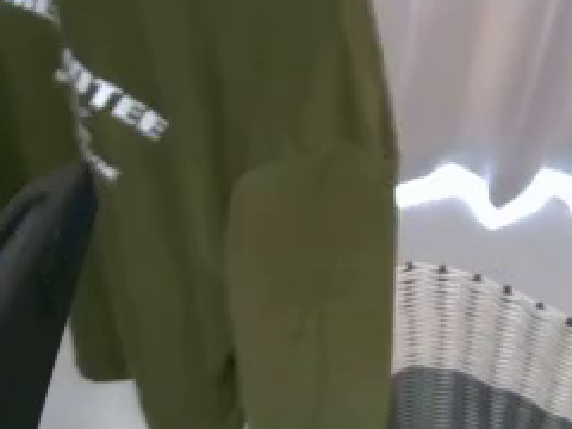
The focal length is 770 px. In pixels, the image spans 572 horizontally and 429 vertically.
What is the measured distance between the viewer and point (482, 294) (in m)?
0.783

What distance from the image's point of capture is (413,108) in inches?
49.10

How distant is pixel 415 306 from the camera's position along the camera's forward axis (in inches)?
31.20

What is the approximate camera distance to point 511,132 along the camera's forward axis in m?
1.292

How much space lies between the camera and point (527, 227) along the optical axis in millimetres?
1409

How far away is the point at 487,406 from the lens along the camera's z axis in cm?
88.0
